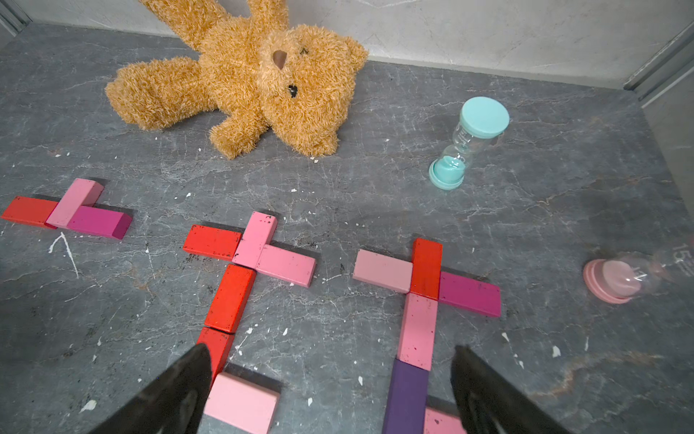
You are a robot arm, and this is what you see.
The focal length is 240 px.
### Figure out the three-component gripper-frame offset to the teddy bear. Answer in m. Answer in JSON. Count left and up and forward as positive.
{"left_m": 0.066, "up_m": 0.099, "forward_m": 0.239}

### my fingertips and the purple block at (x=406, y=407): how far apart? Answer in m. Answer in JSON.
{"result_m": 0.168}

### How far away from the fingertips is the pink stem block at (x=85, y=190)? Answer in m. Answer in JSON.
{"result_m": 0.388}

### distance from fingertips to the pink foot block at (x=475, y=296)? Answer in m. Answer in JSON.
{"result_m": 0.211}

